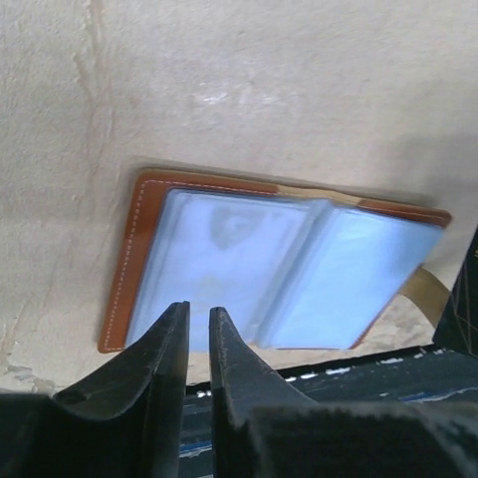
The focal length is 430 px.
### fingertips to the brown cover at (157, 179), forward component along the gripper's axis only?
The brown cover: 1.6 inches.

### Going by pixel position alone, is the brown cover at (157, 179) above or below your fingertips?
In the image, the brown cover at (157, 179) is above the fingertips.

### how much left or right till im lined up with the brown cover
Roughly 0.6 inches left.

